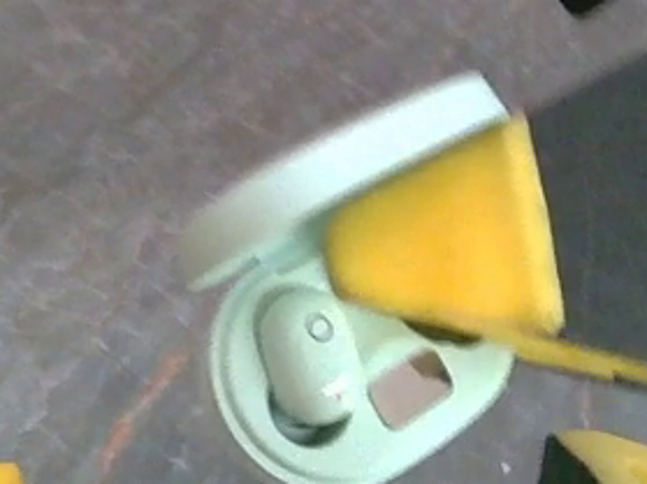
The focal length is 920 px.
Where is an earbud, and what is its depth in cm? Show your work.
Location: (307, 346)
Endpoints: (289, 289), (330, 424)
Size in the image = √((330 − 289)² + (424 − 289)²) = 141 px
Physical size ≈ 2.2 cm
Distance from the camera = focal length × physical size ÷ size in the image = 920 × 2.2 ÷ 141 = 14.4 cm
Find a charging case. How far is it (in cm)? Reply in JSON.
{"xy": [256, 242], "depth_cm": 12.7}
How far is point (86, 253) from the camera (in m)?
0.37
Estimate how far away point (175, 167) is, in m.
0.40
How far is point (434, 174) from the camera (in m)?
0.15
